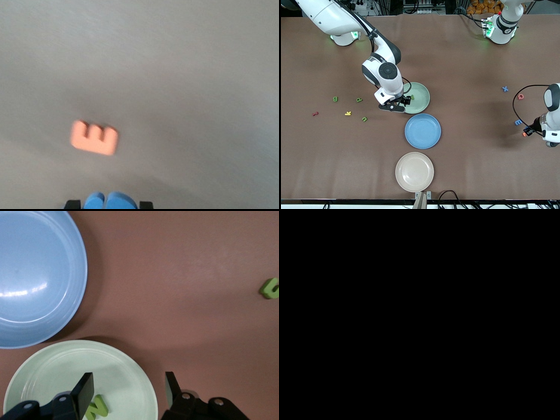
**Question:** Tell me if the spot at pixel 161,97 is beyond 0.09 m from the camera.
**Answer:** yes

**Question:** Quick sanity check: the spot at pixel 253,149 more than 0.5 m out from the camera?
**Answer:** no

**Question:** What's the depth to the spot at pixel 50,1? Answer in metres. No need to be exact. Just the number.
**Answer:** 0.21

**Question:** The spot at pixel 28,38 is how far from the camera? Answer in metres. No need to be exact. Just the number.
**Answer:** 0.21

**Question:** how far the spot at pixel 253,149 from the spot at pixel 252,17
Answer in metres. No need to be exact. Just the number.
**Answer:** 0.10

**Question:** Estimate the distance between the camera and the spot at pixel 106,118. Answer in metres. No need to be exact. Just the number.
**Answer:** 0.22

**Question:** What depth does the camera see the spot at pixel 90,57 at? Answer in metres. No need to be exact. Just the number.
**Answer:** 0.22

